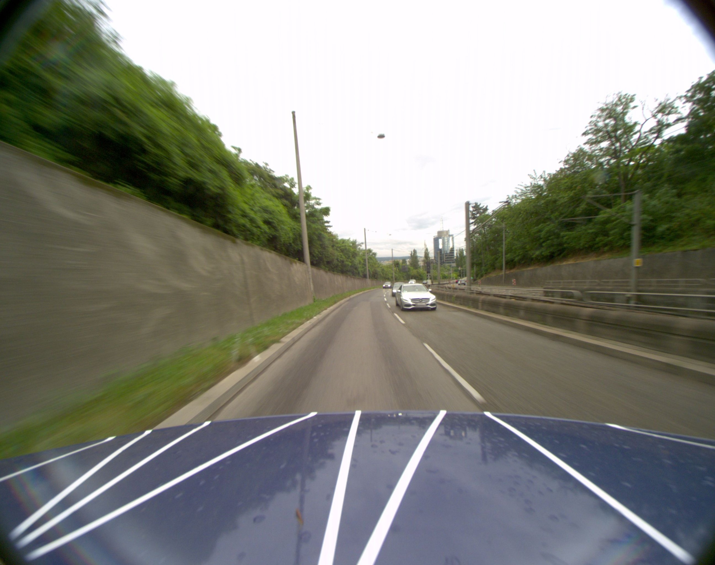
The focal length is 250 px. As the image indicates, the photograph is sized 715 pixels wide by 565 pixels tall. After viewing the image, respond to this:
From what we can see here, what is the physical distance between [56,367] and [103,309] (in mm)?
840

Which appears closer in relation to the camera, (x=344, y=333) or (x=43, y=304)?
(x=43, y=304)

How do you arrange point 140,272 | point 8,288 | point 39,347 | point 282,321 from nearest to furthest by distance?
point 8,288 < point 39,347 < point 140,272 < point 282,321

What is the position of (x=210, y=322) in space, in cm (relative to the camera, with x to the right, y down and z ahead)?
(-330, 83, 558)

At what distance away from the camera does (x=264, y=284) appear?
29.3 feet

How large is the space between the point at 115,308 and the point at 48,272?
33.1 inches

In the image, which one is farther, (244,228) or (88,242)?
(244,228)

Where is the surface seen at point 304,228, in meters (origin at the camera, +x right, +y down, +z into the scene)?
(-3.37, -3.52, 15.54)

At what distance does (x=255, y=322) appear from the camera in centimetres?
777

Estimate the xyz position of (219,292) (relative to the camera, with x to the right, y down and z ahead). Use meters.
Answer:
(-3.40, 0.17, 6.13)

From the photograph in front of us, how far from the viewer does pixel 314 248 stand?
2043cm

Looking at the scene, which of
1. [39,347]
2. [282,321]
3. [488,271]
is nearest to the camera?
[39,347]

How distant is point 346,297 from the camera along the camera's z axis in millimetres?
22679

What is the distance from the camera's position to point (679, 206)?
21.3 m

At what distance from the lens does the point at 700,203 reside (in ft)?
64.9

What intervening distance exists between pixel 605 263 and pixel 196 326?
33.8m

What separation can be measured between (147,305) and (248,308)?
351 cm

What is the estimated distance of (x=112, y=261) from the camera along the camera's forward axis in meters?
3.57

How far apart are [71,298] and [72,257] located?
1.70ft

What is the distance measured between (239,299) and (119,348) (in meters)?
3.52

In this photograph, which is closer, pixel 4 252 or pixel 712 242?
pixel 4 252

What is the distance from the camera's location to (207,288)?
568 centimetres

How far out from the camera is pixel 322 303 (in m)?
16.3
